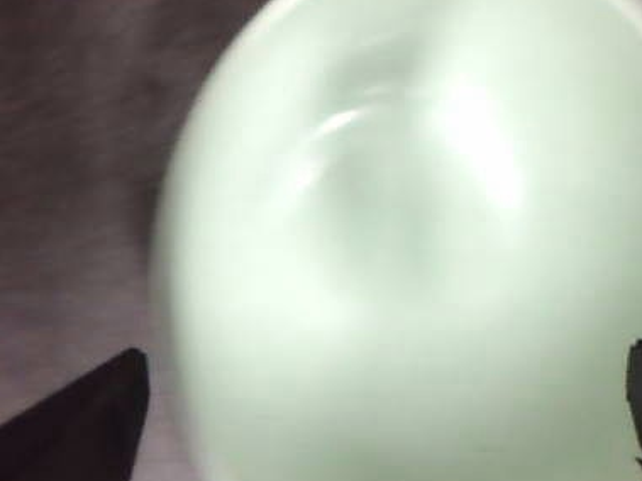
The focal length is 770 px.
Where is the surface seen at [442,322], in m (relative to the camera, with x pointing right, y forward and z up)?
(0.033, 0.206, -0.022)

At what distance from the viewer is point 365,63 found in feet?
0.63

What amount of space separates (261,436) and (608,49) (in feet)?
0.41

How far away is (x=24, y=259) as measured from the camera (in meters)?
0.17

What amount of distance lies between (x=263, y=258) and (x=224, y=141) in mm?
30

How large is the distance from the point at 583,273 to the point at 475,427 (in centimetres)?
5.1

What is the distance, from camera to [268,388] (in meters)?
0.19

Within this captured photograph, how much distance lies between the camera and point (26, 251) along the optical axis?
0.17m

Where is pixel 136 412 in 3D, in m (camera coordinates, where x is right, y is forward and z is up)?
(-0.028, 0.123, -0.026)

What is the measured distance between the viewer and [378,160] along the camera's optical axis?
0.652ft

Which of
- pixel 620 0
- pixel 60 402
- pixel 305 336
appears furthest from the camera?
pixel 305 336

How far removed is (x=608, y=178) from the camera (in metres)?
0.20

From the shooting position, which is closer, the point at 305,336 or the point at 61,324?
the point at 61,324

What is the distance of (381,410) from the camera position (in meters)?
0.20

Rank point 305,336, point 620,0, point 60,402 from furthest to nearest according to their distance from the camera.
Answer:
1. point 305,336
2. point 620,0
3. point 60,402

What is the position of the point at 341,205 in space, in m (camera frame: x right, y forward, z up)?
(0.005, 0.195, 0.009)

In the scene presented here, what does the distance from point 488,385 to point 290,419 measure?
0.06m

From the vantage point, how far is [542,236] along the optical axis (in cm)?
21.0

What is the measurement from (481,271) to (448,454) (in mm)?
48

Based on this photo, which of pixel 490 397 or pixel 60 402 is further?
pixel 490 397

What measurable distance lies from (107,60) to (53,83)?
0.49 inches

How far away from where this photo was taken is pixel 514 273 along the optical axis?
0.21 metres

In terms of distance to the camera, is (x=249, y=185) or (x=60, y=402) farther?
(x=249, y=185)
